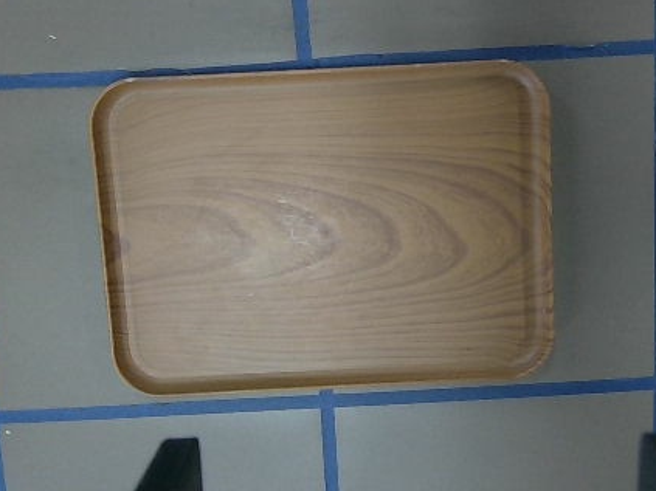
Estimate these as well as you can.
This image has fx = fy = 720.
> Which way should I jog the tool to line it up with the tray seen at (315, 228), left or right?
Left
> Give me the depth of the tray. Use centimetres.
About 49.9 cm
